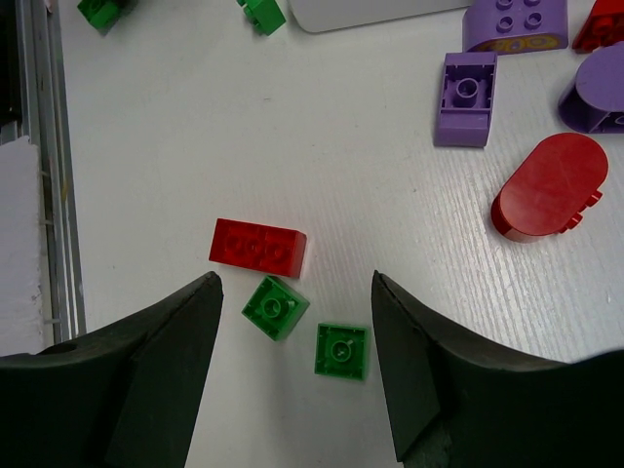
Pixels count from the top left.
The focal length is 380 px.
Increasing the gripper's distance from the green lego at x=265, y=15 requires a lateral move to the right.
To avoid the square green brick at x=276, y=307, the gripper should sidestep right.
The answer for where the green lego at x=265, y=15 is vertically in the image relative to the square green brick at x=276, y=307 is up.
